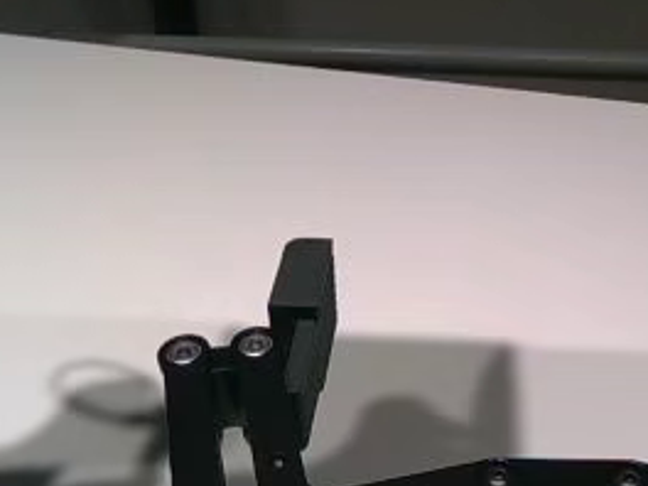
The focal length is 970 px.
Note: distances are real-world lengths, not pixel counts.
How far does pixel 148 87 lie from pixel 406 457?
0.892 ft

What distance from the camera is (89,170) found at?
0.430 metres

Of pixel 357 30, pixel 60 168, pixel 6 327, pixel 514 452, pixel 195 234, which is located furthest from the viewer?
pixel 357 30

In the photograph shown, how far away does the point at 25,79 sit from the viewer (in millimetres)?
506

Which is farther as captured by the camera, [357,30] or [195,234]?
[357,30]

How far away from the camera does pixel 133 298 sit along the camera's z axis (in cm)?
35.8

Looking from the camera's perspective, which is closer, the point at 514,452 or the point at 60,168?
the point at 514,452

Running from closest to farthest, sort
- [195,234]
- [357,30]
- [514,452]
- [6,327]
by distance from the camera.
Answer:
[514,452]
[6,327]
[195,234]
[357,30]

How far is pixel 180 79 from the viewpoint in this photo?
494 mm

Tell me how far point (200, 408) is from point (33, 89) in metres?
0.388

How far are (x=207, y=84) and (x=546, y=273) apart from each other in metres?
0.219

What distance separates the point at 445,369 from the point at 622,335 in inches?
2.39

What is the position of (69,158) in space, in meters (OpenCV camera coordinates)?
(-0.109, -0.038, 0.441)

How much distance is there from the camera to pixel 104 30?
942 mm

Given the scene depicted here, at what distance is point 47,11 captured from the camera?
84.3 cm

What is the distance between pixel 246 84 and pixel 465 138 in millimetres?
121

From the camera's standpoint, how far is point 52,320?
0.352 meters

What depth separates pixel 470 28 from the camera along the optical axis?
3.079 ft

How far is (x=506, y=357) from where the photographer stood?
31.3 cm

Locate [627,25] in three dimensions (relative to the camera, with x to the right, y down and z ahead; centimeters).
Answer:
(29.3, -21.0, 89.5)

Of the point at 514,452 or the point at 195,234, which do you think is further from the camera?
the point at 195,234

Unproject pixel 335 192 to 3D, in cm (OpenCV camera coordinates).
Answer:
(0.5, -2.1, 40.1)

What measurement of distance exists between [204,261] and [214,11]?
0.689 metres
